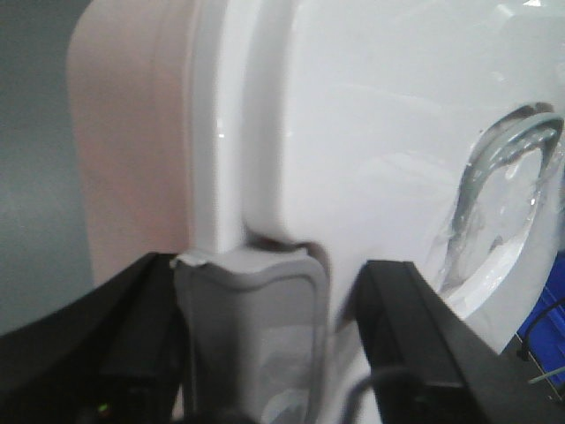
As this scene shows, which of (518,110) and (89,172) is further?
(518,110)

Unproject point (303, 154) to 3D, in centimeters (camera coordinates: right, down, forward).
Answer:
(0.7, -0.8, 8.9)

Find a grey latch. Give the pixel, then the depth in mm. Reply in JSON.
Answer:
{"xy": [252, 327], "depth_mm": 90}

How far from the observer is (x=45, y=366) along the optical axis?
0.206ft

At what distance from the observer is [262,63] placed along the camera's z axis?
0.08 metres

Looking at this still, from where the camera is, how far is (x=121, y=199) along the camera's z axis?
0.369 feet

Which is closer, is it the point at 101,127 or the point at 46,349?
the point at 46,349

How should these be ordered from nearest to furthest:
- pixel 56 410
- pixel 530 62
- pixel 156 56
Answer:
pixel 56 410 → pixel 156 56 → pixel 530 62

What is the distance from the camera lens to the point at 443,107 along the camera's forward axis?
126 mm

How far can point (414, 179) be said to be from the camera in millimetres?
130

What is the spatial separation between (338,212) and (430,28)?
0.05 meters

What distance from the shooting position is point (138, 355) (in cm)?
7.6

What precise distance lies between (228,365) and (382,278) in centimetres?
4.1

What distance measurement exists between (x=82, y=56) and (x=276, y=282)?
6.8cm

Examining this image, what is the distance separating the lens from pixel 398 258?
139mm

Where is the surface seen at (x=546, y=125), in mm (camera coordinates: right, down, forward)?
(118, -28, 187)

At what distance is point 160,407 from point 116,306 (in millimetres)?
20

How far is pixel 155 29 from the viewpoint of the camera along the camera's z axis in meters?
0.09
